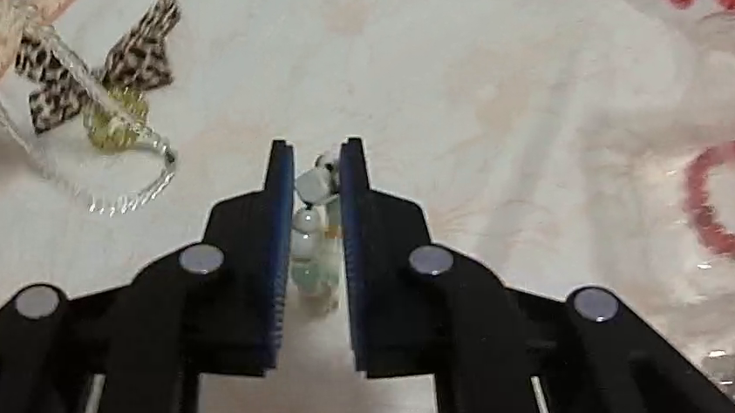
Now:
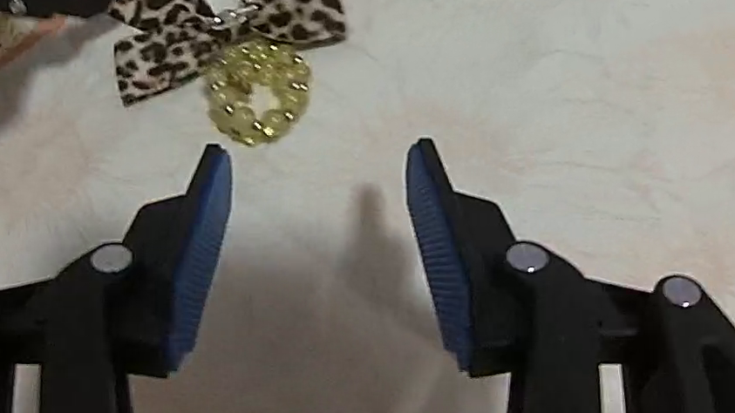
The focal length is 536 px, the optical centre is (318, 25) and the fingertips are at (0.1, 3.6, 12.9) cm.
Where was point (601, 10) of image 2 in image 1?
[357, 46]
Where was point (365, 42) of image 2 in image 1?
[184, 86]
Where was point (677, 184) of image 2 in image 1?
[403, 168]
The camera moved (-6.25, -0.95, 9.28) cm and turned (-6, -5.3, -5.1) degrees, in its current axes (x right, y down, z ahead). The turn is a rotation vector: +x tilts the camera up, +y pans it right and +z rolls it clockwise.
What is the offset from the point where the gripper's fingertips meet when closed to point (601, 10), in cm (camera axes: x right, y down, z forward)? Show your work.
In image 1: (357, 46)
Lens distortion: too large to triangulate
Depth by eye ≈ 18.4 cm
Right of the camera ≈ 10.8 cm
Down from the camera ≈ -0.6 cm
From the fingertips = (right, down, depth) − fingertips = (10.8, -0.6, 18.4) − (0.1, 3.6, 12.9) = (10.7, -4.2, 5.5) cm
Is that point where the fingertips would close? no
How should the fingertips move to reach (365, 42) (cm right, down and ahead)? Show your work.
In image 1: (184, 86)
Lens distortion: small
Without the rotation = (184, 86) rotated by (6, 5.3, 5.1) degrees = (234, 19)
Parallax in x = 234 − 365 = -131 px
Pixels from centre = 234 − 318 = -84 px
Depth = (focal length × move right − pixels from centre × move ahead) ÷ parallax = (536 × (-6.25) − (-84) × 9.28) ÷ (-131) = (-3350 − (-779.52)) ÷ (-131) = -2570.48 ÷ (-131) = 19.6 cm
Right of the camera = (x − centre x) × depth ÷ focal length = (365 − 318) × 19.6 ÷ 536 = 1.7 cm
Down from the camera = (y − centre y) × depth ÷ focal length = (42 − 25) × 19.6 ÷ 536 = 0.6 cm
From the fingertips = (right, down, depth) − fingertips = (1.7, 0.6, 19.6) − (0.1, 3.6, 12.9) = (1.6, -3.0, 6.7) cm
Is that point where the fingertips would close? no
